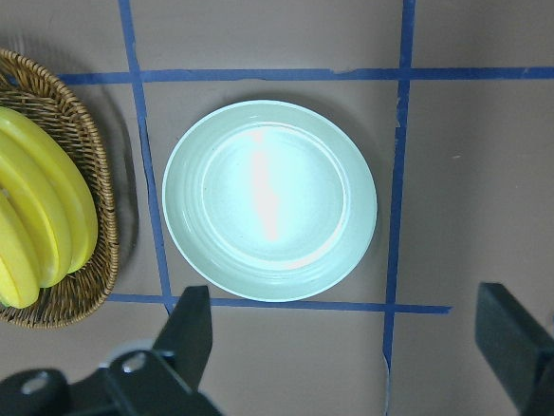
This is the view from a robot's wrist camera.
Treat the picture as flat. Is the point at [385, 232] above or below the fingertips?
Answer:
The point at [385, 232] appears above the fingertips in the picture.
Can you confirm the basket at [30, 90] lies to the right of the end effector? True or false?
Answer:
false
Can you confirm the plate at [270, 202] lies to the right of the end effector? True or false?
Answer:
false
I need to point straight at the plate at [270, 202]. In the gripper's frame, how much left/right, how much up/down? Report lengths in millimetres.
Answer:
Go 56mm left and 31mm down.
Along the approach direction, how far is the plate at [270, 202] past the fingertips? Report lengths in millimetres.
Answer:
I'd say 260mm.
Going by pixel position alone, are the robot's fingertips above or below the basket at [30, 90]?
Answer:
The robot's fingertips appear below the basket at [30, 90] in the photo.
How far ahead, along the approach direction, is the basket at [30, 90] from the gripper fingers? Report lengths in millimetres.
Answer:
That'd be 254mm.
